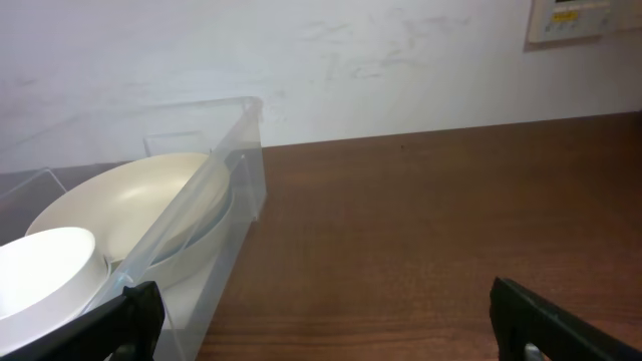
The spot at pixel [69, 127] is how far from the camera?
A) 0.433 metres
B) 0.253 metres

A

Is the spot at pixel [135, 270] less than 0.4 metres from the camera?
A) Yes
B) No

A

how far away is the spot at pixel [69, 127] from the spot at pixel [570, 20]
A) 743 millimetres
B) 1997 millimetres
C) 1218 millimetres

A

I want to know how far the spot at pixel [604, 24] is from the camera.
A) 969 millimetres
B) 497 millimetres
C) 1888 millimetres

B

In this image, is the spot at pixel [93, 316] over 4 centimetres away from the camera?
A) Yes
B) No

A

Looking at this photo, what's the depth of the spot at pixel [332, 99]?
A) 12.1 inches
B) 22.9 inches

B

